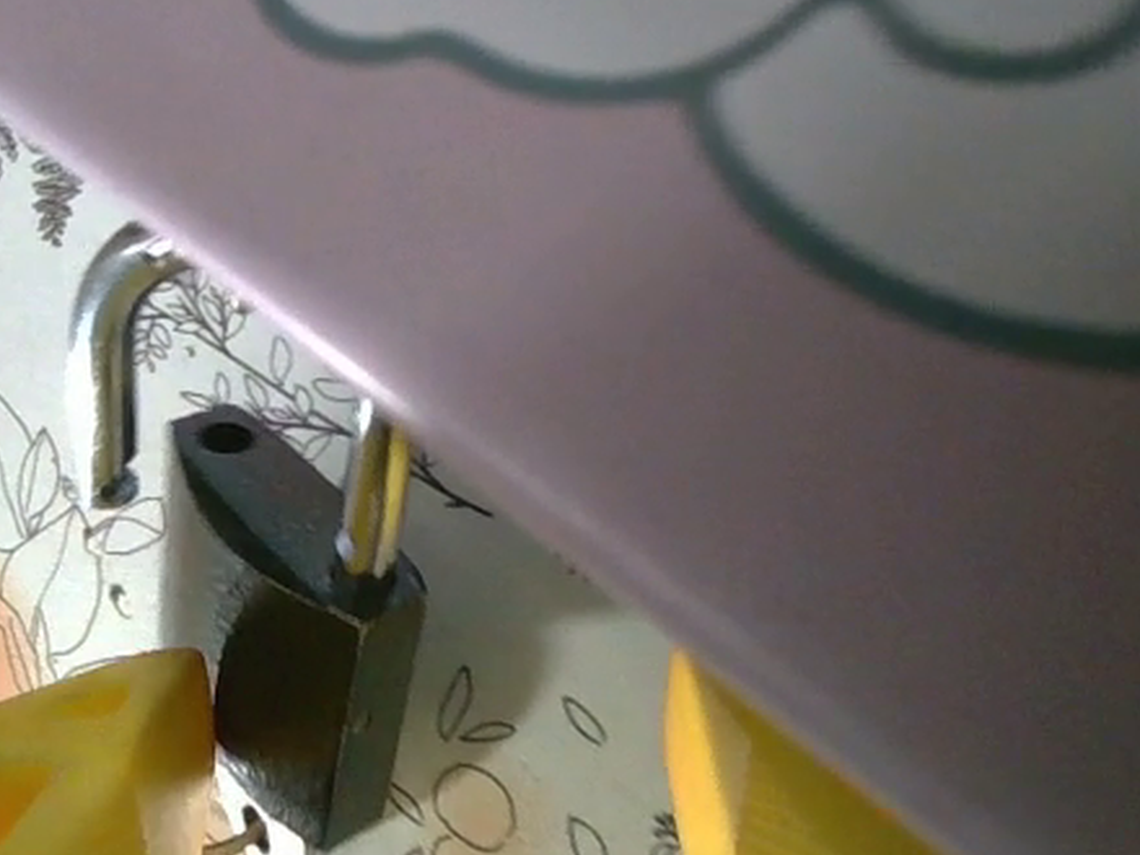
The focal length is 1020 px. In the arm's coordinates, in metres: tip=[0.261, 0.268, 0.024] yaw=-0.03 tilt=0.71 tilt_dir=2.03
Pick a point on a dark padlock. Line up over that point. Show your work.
Dark padlock: at (296, 594)
Going straight down, the gripper lands at: (440, 695)
Error right in the picture ≈ -0.008 m
Error up in the picture ≈ 0.010 m
Picture right, in the arm's axes = (cos(yaw), sin(yaw)) = (cos(-0.03), sin(-0.03)) = (1.000, -0.030)
Picture up, in the arm's axes = (-sin(yaw), cos(yaw)) = (0.030, 1.000)
Move = error right × picture right + error up × picture up = -0.008 × (1.000, -0.030) + 0.010 × (0.030, 1.000) = (-0.008, 0.010) m
Target = tip + move = (0.261, 0.268) + (-0.008, 0.010) = (0.253, 0.278) m
Distance to move = √((-0.008)² + 0.010²) = 0.013 m
Lined up before the move (within 0.02 m)? 0.013 < 0.02, so yes
